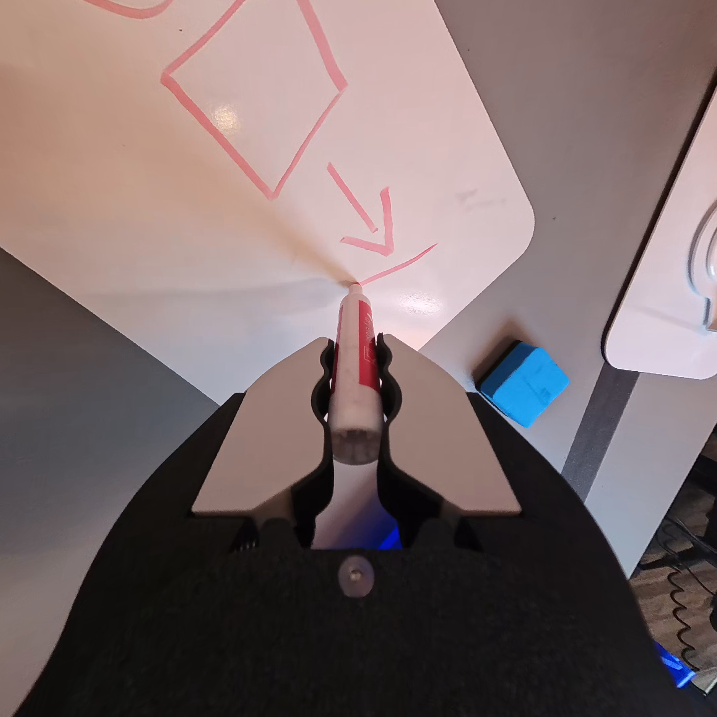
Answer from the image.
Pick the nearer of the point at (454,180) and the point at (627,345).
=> the point at (454,180)
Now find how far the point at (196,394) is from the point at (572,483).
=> 35 centimeters
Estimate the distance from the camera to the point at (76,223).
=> 14 centimeters
